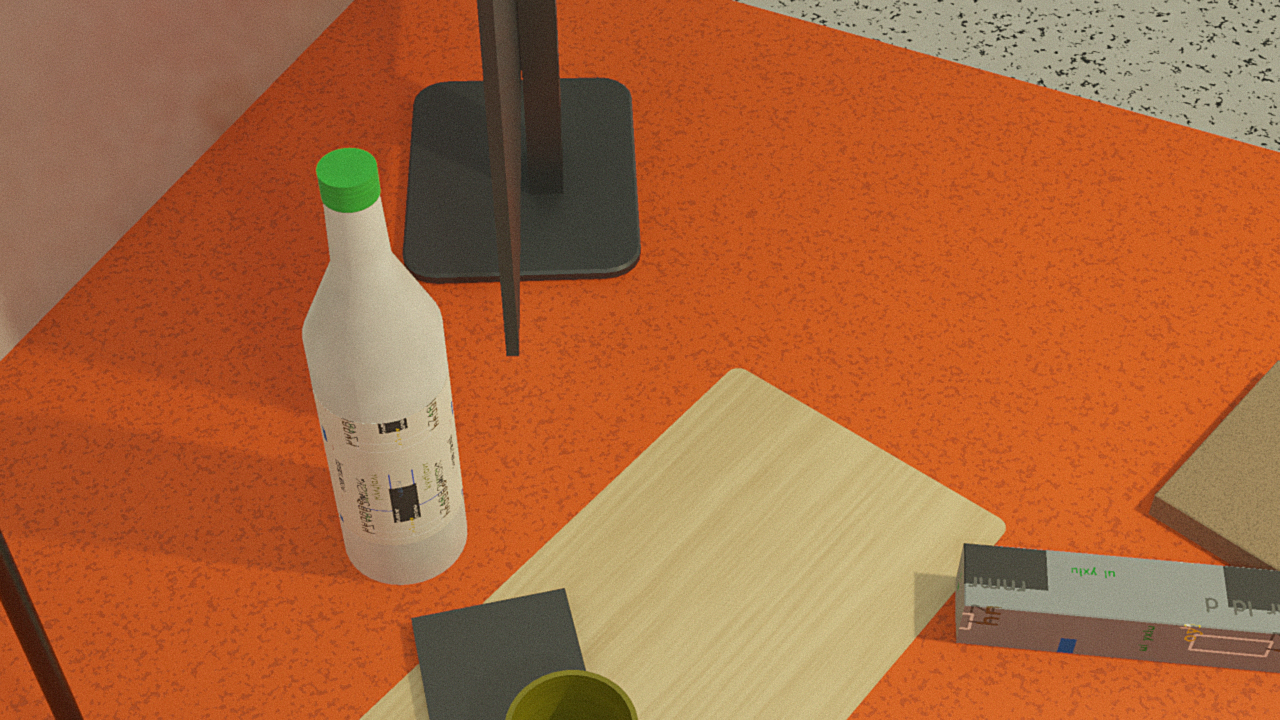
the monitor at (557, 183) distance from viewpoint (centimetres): 129.2
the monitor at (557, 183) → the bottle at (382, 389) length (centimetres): 38.5
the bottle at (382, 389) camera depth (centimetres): 94.4
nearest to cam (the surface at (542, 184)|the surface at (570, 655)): surface at (570, 655)
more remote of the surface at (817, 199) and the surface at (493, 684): surface at (817, 199)
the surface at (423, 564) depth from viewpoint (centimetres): 106.3
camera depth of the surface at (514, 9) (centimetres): 115.7
